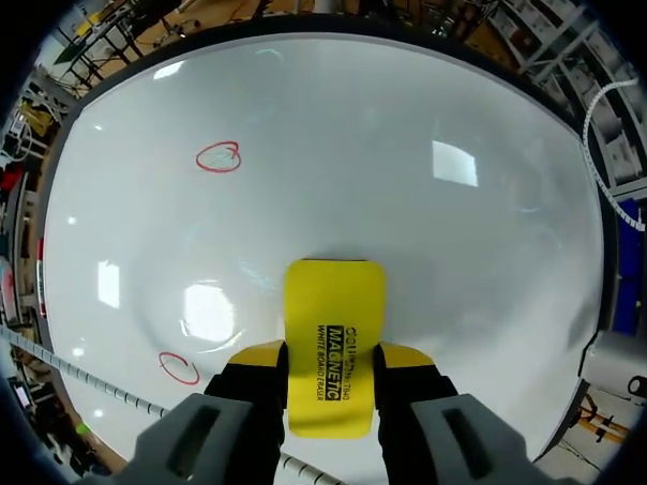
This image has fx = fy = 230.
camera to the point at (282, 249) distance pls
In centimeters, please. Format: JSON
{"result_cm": 13.5}

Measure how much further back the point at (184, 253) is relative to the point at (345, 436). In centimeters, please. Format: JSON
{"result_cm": 4.6}

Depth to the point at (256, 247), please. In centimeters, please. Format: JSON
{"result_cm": 13.5}

